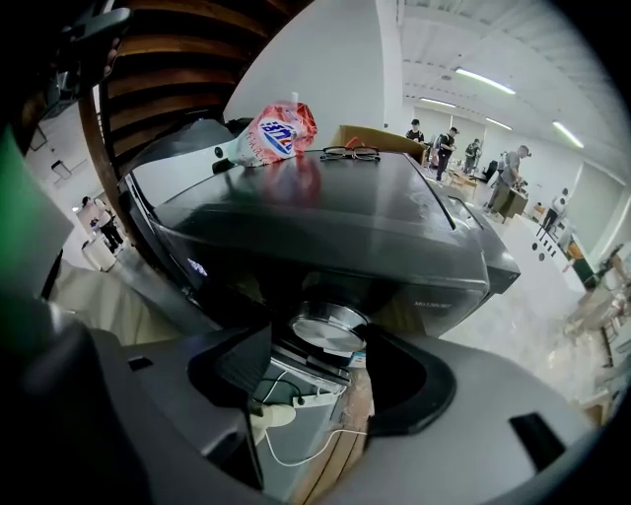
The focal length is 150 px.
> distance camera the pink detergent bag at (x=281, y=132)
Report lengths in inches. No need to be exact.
14
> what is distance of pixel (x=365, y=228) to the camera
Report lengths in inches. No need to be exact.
4
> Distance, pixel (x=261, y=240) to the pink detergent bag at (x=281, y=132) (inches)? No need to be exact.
17
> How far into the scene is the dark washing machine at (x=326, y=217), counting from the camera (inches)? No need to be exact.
4
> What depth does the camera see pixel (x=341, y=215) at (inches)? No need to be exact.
4
